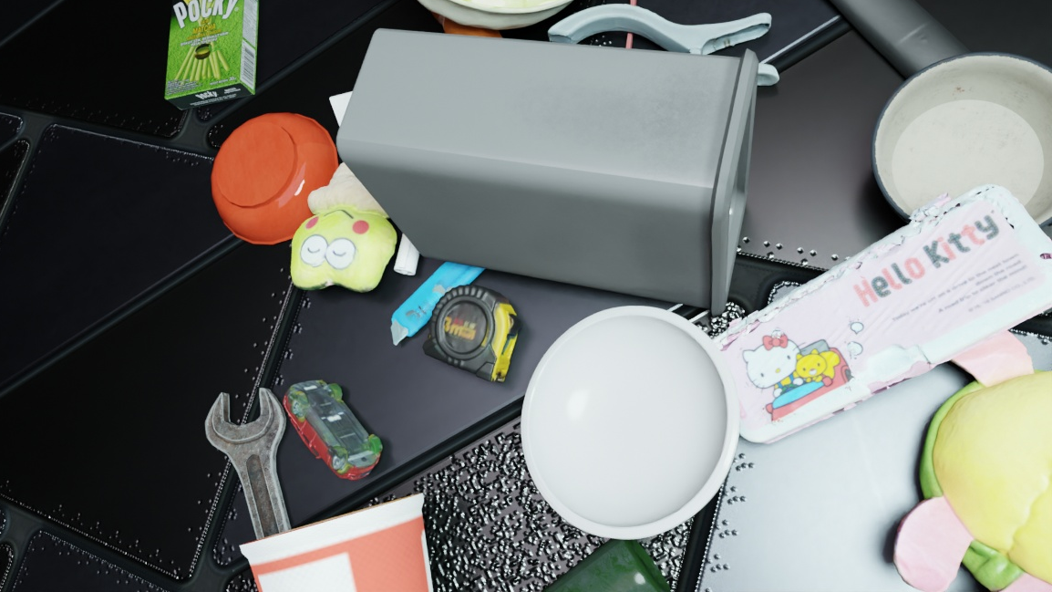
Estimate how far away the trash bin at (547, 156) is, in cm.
53.2
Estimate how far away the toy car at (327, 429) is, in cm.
62.9
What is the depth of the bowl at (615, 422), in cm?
55.0
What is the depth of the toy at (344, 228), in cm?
67.2
